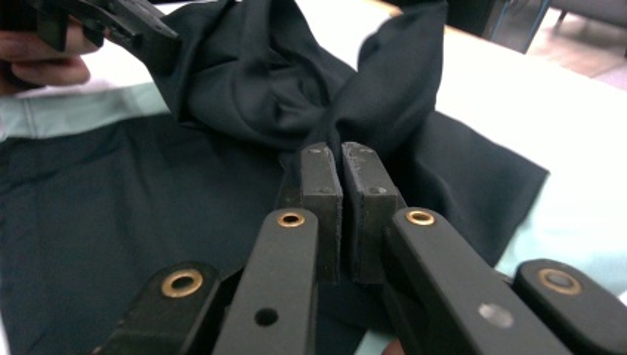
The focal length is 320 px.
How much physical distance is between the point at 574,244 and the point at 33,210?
0.913 ft

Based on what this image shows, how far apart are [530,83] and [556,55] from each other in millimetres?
2666

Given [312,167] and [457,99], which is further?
[457,99]

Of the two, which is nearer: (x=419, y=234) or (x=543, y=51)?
(x=419, y=234)

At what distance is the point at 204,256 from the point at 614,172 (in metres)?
0.29

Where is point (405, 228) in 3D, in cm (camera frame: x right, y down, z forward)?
(2.0, 1.1, 6.9)

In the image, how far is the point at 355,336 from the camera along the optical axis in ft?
0.44

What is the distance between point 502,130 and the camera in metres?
0.27

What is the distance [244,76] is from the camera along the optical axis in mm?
179

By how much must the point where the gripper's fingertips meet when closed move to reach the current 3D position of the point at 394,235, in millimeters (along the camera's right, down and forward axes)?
(9, 6, -41)

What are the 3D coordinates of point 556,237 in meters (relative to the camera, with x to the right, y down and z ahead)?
(0.119, 0.029, 0.156)

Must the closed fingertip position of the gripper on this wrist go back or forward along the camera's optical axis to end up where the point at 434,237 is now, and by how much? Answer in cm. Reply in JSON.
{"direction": "back", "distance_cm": 4.7}

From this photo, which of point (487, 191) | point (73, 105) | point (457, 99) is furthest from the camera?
point (457, 99)

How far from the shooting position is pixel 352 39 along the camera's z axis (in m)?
0.40

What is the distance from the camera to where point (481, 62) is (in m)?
0.37

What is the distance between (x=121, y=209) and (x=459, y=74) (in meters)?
0.34

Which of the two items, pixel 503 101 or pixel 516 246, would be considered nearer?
pixel 516 246

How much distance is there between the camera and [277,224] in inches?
2.87

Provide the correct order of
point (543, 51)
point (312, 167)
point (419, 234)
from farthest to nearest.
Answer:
point (543, 51) > point (312, 167) > point (419, 234)

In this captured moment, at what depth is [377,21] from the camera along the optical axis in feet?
1.51

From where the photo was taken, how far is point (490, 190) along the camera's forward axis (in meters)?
0.17

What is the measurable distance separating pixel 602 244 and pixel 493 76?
0.808ft

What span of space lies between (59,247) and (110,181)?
4.7 cm

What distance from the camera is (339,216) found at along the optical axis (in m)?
0.08

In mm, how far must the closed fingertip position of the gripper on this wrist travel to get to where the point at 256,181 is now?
96

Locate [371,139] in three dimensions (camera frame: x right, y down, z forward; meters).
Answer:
(0.028, -0.018, 0.154)

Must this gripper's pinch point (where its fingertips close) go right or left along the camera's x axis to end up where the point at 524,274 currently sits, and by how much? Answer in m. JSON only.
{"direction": "right", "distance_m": 0.030}
